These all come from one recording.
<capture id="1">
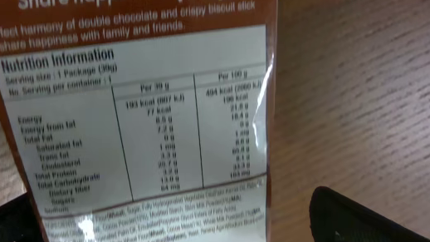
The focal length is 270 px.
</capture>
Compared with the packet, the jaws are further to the right in the image.
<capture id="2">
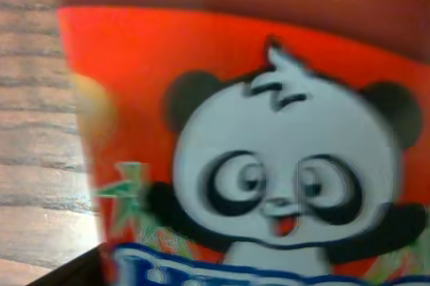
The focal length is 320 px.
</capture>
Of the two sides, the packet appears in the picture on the right.
